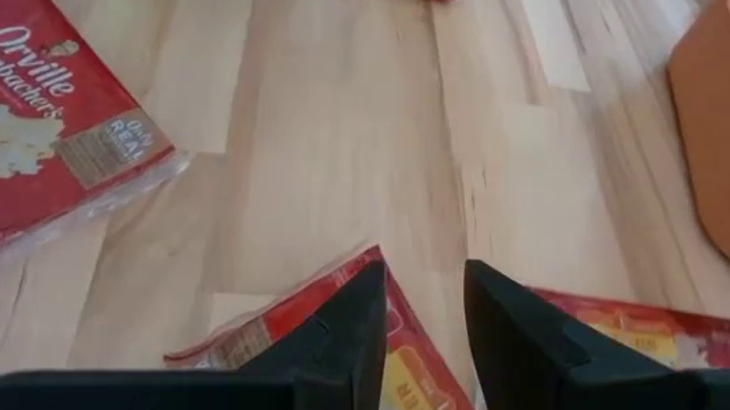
Give me the depth of the spot at (402, 78).
A: 85 cm B: 51 cm C: 31 cm
C

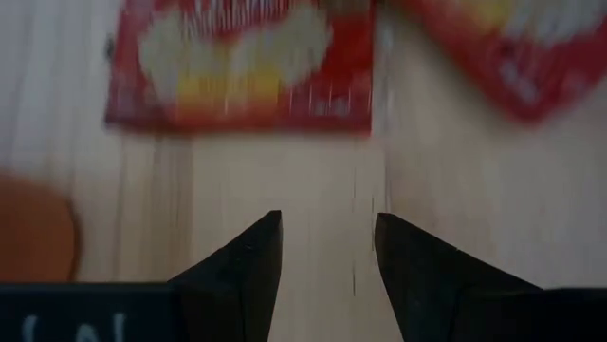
Give me the depth of the spot at (128, 182).
A: 9 cm B: 2 cm C: 19 cm D: 4 cm
C

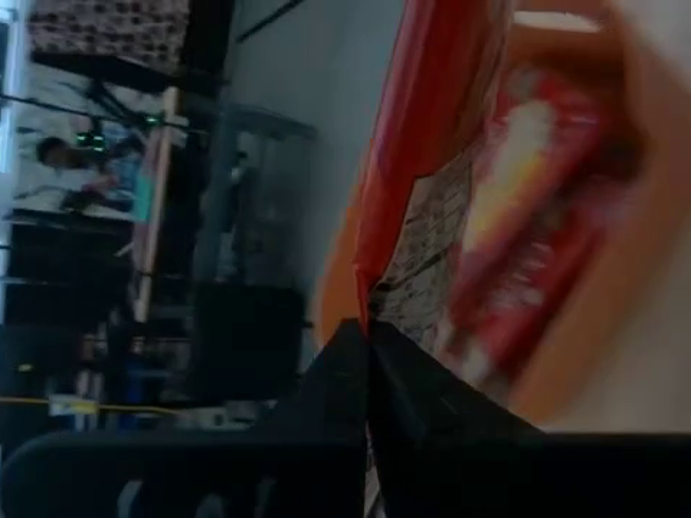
Give me the depth of the spot at (78, 344).
A: 140 cm B: 1420 cm C: 655 cm D: 302 cm
D

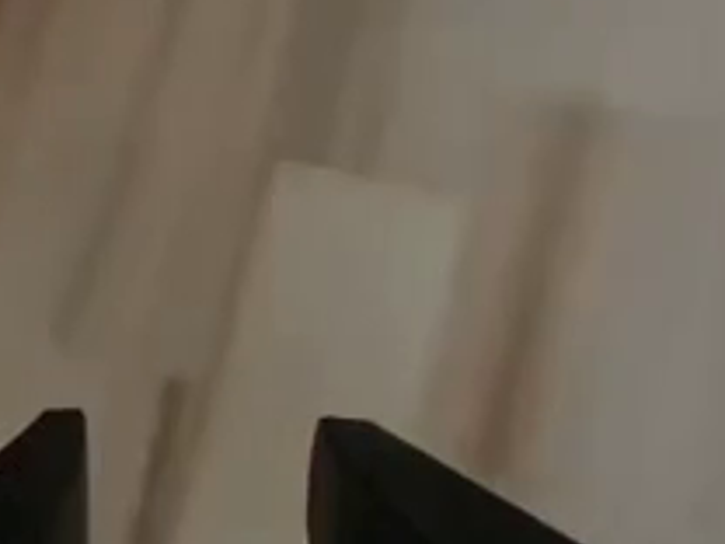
Give me the depth of the spot at (406, 538).
A: 8 cm B: 26 cm C: 15 cm D: 47 cm
A

